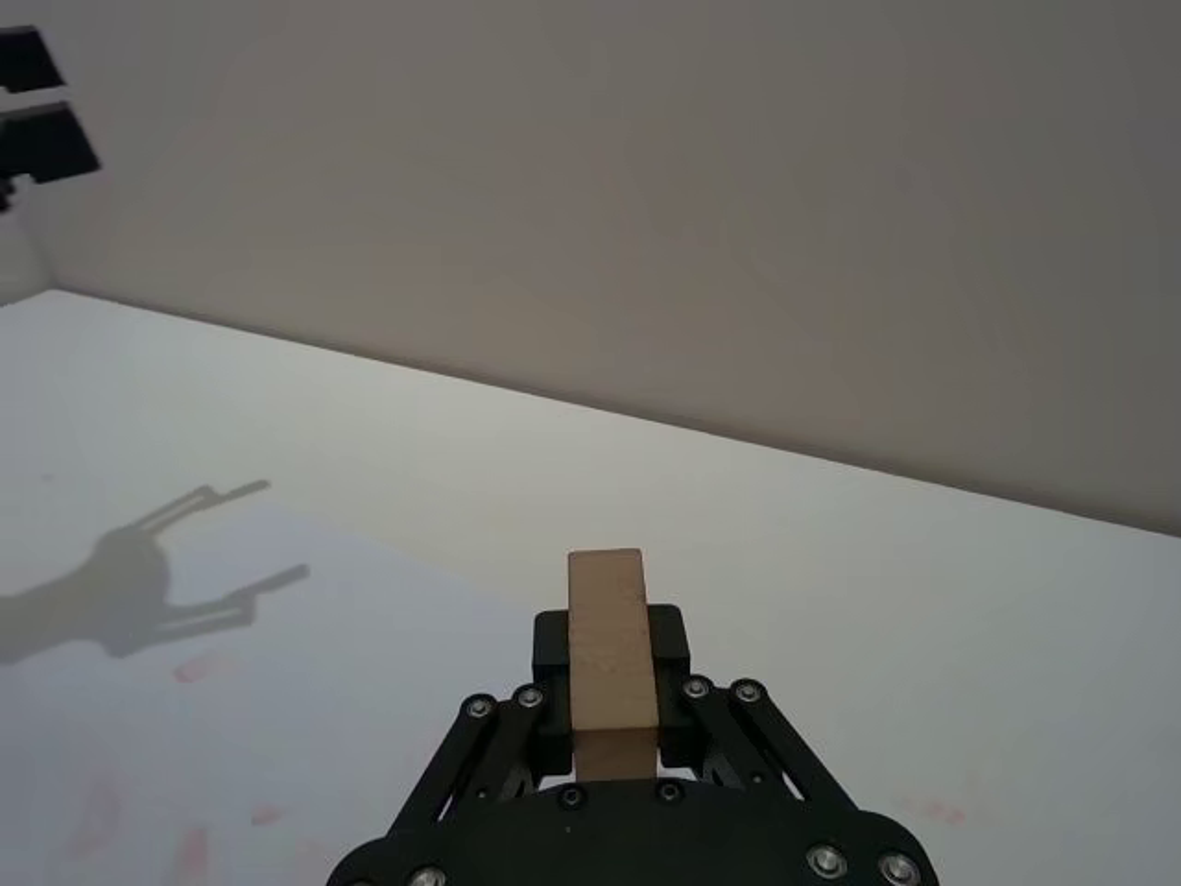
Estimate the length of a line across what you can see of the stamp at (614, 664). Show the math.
Physical size: about 1.7 cm
Edge pixels: (570, 666), (653, 663)
Apparent size = sqrt((653 - 570)^2 + (666 - 663)^2) = 83 px
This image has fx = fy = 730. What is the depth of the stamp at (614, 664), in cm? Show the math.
Distance = focal length * physical size / apparent size = 730 * 1.7 / 83 = 15.0 cm
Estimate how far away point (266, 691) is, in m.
0.297
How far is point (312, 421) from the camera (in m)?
0.455
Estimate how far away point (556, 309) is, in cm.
45.3
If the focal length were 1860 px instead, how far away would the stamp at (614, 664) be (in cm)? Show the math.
Distance = focal length * physical size / apparent size = 1860 * 1.7 / 83 = 38.1 cm
